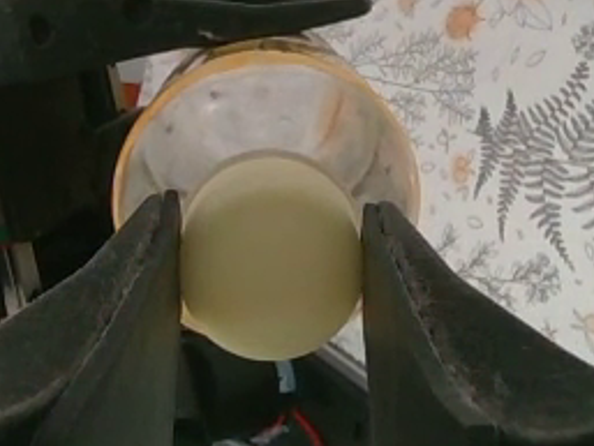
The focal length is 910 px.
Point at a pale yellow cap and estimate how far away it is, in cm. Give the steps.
Pixel: (269, 250)
Endpoints: (271, 155), (271, 359)
Span in the image = 359 - 155 = 204 px
Actual span ≈ 3.3 cm
Distance = focal length × actual span / span in the image = 910 × 3.3 / 204 = 14.7 cm
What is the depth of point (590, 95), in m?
0.434
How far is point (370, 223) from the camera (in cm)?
12.9
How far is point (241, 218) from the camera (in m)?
0.140
